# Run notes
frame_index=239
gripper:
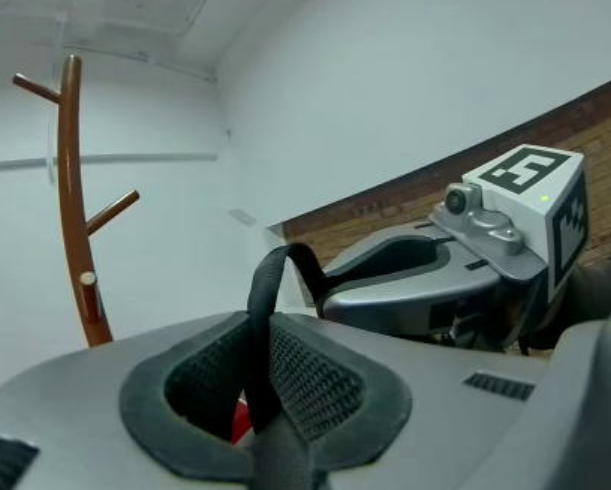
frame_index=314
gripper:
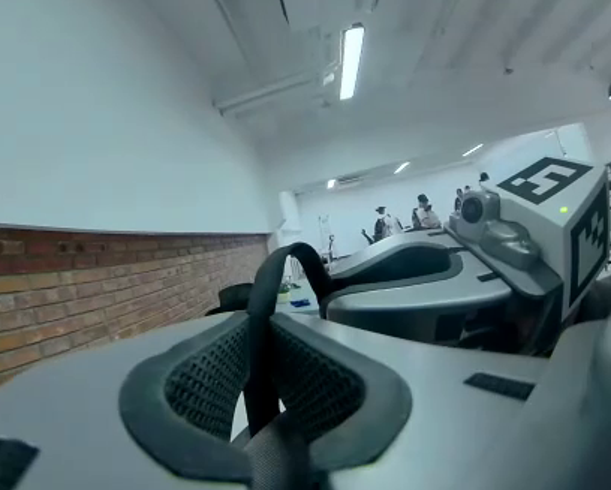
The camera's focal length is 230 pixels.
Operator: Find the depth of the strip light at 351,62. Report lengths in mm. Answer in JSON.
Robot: {"answer_mm": 1831}
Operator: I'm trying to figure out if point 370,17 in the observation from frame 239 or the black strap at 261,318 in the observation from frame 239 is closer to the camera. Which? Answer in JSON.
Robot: {"answer": "black strap at 261,318 in the observation from frame 239"}
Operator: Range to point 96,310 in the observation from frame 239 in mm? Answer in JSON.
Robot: {"answer_mm": 173}
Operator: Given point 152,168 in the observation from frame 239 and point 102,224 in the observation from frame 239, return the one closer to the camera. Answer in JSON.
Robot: {"answer": "point 102,224 in the observation from frame 239"}
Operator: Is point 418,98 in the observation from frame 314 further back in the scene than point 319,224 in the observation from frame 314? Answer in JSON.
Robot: {"answer": false}
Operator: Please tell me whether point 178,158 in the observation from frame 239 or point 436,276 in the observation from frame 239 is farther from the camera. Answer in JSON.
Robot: {"answer": "point 178,158 in the observation from frame 239"}
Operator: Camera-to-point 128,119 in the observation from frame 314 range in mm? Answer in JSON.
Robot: {"answer_mm": 757}
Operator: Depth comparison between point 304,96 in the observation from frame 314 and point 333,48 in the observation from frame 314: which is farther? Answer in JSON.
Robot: {"answer": "point 304,96 in the observation from frame 314"}
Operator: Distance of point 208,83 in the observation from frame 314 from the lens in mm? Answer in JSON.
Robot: {"answer_mm": 1781}
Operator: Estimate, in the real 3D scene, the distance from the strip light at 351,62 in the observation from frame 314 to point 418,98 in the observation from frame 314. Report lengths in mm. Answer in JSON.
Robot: {"answer_mm": 2137}
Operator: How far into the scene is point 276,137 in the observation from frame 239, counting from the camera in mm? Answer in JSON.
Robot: {"answer_mm": 1509}
